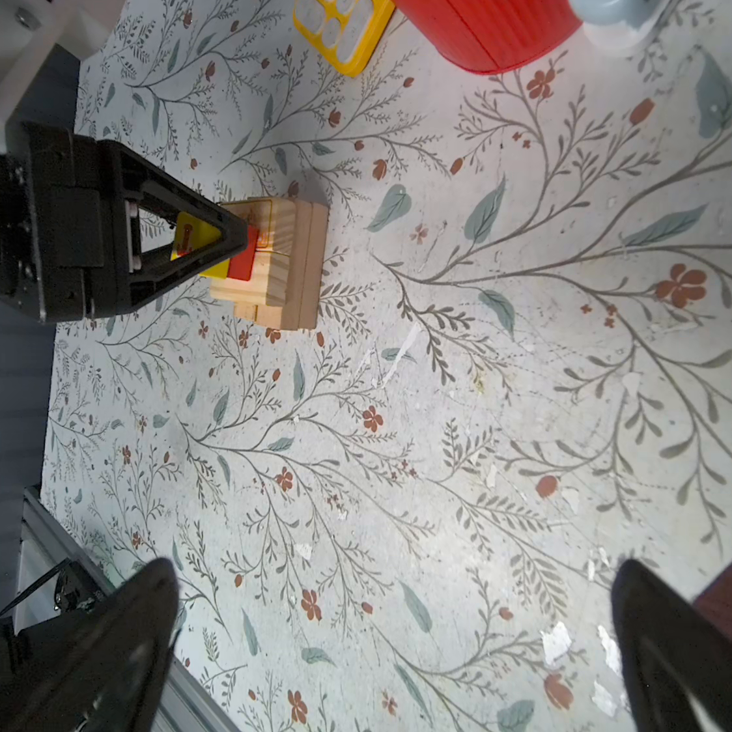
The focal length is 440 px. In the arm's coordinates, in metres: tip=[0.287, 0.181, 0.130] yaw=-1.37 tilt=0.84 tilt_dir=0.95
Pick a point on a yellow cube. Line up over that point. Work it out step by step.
Yellow cube: pixel (215, 268)
Where the gripper would land: (558, 482)
Gap right in the picture ≈ -0.164 m
Gap up in the picture ≈ 0.101 m
Picture right, in the arm's axes = (cos(yaw), sin(yaw)) = (cos(-1.37), sin(-1.37)) = (0.199, -0.980)
Picture up, in the arm's axes = (-sin(yaw), cos(yaw)) = (0.980, 0.199)
Move = gap right × picture right + gap up × picture up = -0.164 × (0.199, -0.980) + 0.101 × (0.980, 0.199) = (0.066, 0.181) m
New position = tip + move = (0.287, 0.181) + (0.066, 0.181) = (0.353, 0.362) m
Length of the move = √(0.066² + 0.181²) = 0.193 m
Lined up before the move (within 0.02 m)? 0.193 ≥ 0.02, so no
